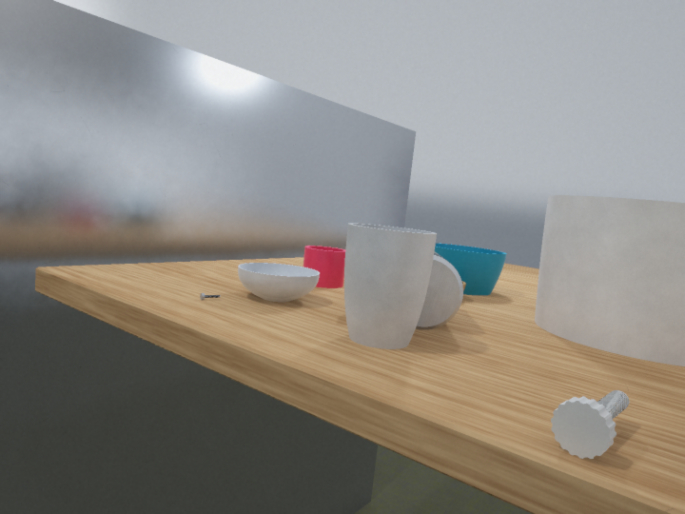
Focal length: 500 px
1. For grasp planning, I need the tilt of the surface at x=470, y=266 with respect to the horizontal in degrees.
80 degrees.
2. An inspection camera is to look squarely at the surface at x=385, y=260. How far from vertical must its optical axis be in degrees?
89 degrees.
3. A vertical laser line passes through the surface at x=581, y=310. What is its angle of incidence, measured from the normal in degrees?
87 degrees.
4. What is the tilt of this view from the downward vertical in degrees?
84 degrees.
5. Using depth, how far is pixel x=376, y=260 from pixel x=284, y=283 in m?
0.150 meters.
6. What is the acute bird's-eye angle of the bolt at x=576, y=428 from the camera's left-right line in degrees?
46 degrees.
